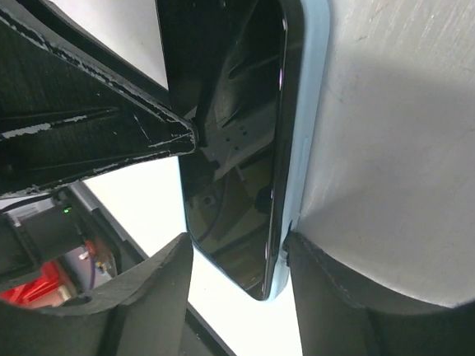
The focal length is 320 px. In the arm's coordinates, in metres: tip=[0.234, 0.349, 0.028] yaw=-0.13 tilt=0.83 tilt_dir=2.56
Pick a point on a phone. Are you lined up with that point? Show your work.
Phone: at (244, 179)
Going straight down, the gripper lands at: (249, 233)
Error right in the picture: about -0.003 m
Error up in the picture: about 0.028 m
Picture right, in the arm's axes = (cos(yaw), sin(yaw)) = (cos(-0.13), sin(-0.13)) = (0.992, -0.130)
Picture up, in the arm's axes = (-sin(yaw), cos(yaw)) = (0.130, 0.992)
Move = error right * picture right + error up * picture up = -0.003 * (0.992, -0.130) + 0.028 * (0.130, 0.992) = (0.001, 0.028) m
Goal = tip + move = (0.234, 0.349) + (0.001, 0.028) = (0.235, 0.377) m
Length of the move = sqrt(0.001^2 + 0.028^2) = 0.028 m
Lined up (within 0.02 m)? 0.028 >= 0.02, so no
